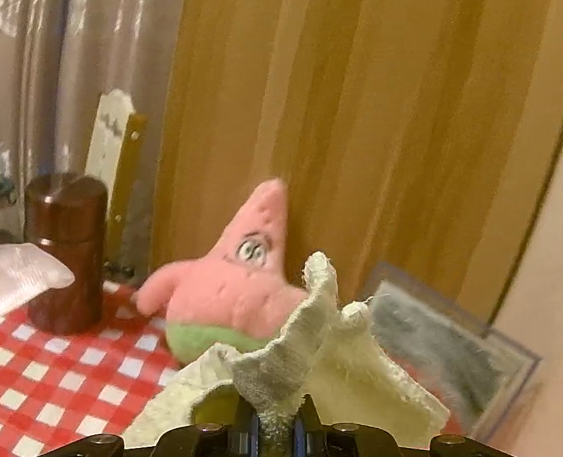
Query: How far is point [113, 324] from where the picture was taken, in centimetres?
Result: 62.7 cm.
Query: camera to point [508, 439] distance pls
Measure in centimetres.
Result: Around 45.9 cm.
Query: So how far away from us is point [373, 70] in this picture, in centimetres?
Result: Around 55.6 cm.
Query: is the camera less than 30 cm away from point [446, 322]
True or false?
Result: False.
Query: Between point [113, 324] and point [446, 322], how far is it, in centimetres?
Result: Estimated: 43.4 cm.
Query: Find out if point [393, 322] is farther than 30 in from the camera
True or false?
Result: False.
